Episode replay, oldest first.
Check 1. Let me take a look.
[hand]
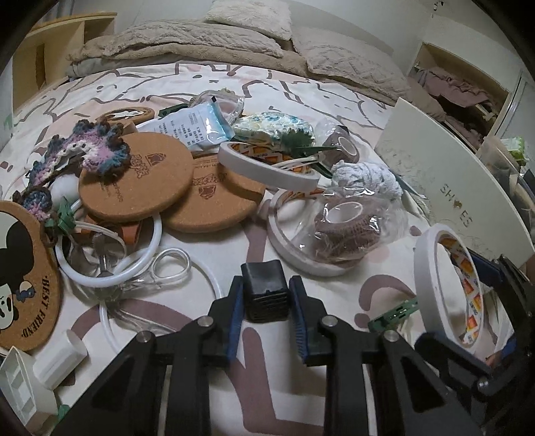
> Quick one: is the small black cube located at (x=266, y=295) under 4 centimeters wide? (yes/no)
yes
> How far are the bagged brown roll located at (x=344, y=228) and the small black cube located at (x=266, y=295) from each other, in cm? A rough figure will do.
about 6 centimeters
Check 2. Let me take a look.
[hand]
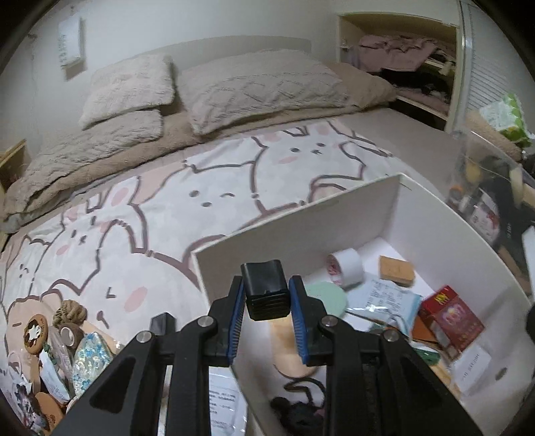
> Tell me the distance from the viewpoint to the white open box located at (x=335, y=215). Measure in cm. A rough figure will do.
about 20 centimeters
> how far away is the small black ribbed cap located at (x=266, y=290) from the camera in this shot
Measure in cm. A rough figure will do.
about 10 centimeters
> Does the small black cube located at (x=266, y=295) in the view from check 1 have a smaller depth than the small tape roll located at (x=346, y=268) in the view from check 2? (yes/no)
yes
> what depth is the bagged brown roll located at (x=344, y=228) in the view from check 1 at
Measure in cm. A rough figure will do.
about 12 centimeters
